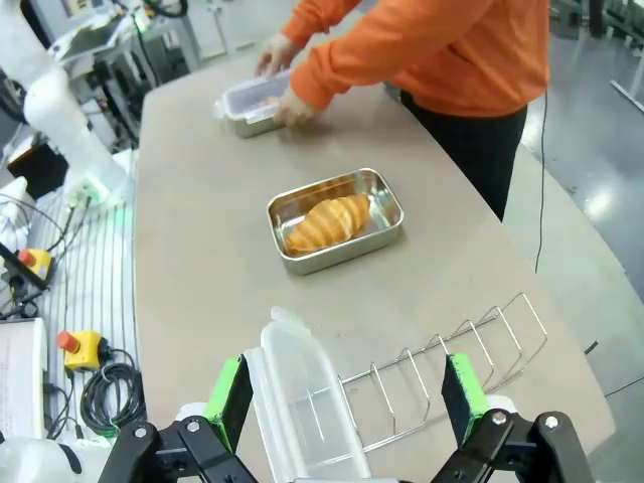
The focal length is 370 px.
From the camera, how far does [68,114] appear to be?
76.2cm

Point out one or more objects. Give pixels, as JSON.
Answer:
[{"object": "wire rack", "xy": [423, 385]}]

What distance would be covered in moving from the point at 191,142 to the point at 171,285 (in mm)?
394

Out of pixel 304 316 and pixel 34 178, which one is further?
pixel 34 178

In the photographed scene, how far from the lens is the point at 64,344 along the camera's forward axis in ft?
1.89

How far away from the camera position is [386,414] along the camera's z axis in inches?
15.26

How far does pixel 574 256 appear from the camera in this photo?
4.001 feet

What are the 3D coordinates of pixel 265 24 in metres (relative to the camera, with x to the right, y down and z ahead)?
(-0.561, -2.567, 3.554)

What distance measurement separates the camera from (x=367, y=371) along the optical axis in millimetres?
421

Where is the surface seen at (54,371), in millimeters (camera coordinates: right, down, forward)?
(-570, 260, 631)

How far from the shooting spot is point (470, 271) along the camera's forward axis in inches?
18.12

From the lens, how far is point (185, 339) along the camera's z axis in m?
0.51

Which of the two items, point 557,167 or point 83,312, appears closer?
point 83,312

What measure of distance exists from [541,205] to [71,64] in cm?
309.6

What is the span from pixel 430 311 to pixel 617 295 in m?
1.21

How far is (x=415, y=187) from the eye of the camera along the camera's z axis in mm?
564

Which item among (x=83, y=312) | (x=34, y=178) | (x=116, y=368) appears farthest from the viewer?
(x=34, y=178)

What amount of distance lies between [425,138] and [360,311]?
0.35 m
